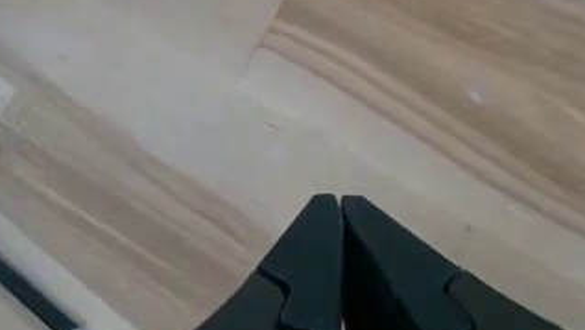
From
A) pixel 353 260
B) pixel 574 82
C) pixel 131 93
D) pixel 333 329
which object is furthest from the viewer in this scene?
pixel 131 93

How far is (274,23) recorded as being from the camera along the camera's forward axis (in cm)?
20.6

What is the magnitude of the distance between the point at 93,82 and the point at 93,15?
0.091ft

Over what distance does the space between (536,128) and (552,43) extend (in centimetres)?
2.6

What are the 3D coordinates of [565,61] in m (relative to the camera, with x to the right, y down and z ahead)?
(0.080, -0.030, 0.174)

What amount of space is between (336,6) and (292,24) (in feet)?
0.054

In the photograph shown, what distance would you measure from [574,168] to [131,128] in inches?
5.83

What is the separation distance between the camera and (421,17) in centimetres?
19.0

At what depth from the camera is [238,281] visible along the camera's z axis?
19.8 centimetres

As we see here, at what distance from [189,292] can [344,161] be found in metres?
0.068

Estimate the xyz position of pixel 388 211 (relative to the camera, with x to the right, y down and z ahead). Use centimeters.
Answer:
(2.9, 1.4, 18.5)

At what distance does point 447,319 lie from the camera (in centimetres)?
6.5

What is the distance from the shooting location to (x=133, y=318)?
0.209 metres

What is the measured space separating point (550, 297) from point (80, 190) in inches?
6.37

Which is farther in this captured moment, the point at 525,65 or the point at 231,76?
the point at 231,76

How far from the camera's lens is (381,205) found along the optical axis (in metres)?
0.186

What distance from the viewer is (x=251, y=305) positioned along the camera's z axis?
0.067m

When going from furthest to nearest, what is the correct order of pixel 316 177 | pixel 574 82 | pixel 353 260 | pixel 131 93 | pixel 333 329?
pixel 131 93 > pixel 316 177 > pixel 574 82 > pixel 353 260 > pixel 333 329

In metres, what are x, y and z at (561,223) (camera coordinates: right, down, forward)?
(0.075, 0.016, 0.169)

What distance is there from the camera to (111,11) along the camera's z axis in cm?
23.0

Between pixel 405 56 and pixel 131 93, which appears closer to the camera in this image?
pixel 405 56

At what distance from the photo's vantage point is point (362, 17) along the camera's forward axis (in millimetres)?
196
